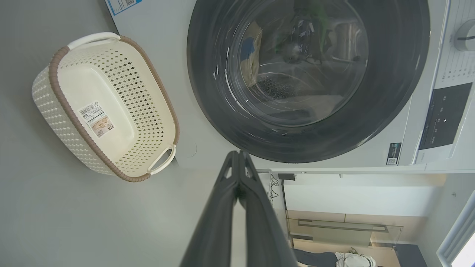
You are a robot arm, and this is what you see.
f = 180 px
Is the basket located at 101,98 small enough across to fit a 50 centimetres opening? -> yes
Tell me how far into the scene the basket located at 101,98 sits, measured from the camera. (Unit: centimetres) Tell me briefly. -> The depth of the basket located at 101,98 is 46.2 centimetres.
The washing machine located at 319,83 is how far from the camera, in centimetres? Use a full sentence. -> Looking through the camera, the washing machine located at 319,83 is about 44.8 centimetres away.
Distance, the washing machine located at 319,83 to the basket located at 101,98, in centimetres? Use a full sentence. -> Measured point to point, the washing machine located at 319,83 and the basket located at 101,98 are 55.9 centimetres apart.
